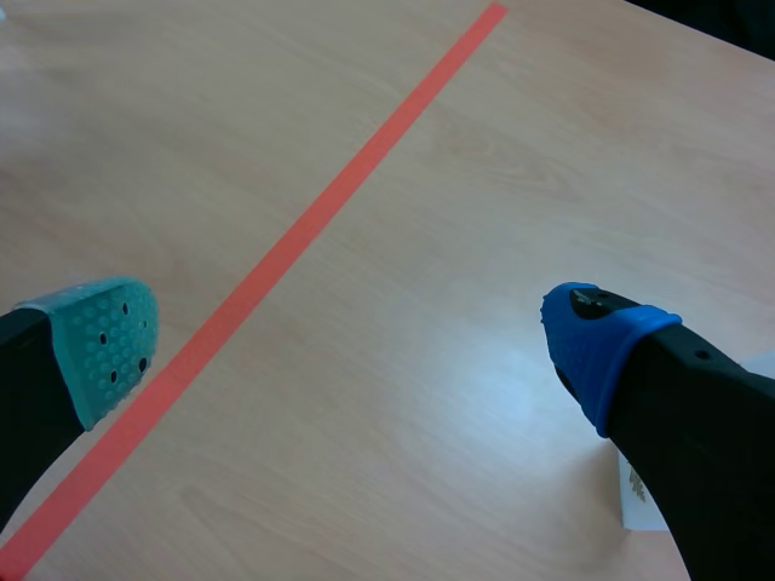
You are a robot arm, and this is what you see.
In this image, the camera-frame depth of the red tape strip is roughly 0.247 m.
